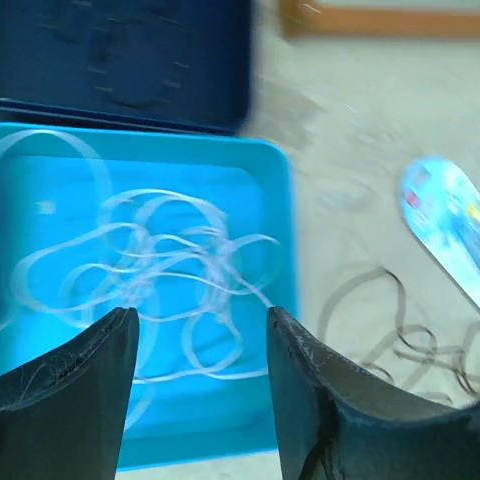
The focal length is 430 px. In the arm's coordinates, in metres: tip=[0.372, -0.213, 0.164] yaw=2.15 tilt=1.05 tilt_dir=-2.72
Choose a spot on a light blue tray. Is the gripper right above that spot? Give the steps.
Light blue tray: at (30, 192)
Spot straight below the gripper: (152, 324)
Gap right in the image ≈ -0.081 m
Gap up in the image ≈ 0.082 m
Image right, in the arm's axes = (cos(yaw), sin(yaw)) = (cos(2.15), sin(2.15)) = (-0.547, 0.837)
Image up, in the arm's axes = (-sin(yaw), cos(yaw)) = (-0.837, -0.547)
Move = gap right × image right + gap up × image up = -0.081 × (-0.547, 0.837) + 0.082 × (-0.837, -0.547) = (-0.024, -0.113) m
Goal = tip + move = (0.372, -0.213) + (-0.024, -0.113) = (0.348, -0.326) m
Distance to move = √((-0.024)² + (-0.113)²) = 0.116 m
Lined up (within 0.02 m)? 0.116 ≥ 0.02, so no
